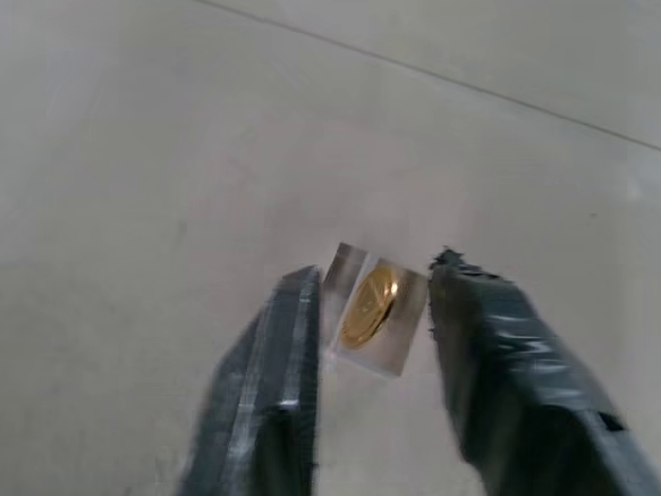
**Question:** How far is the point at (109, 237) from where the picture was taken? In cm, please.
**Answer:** Around 13.9cm.

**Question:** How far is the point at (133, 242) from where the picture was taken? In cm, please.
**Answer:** Around 13.9cm.

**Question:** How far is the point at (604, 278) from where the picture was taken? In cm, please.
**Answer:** Around 14.9cm.

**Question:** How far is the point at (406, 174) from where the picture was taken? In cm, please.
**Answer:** Around 15.8cm.

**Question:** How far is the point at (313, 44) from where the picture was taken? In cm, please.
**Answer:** Around 17.8cm.

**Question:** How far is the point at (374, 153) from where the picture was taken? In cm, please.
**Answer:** Around 16.0cm.

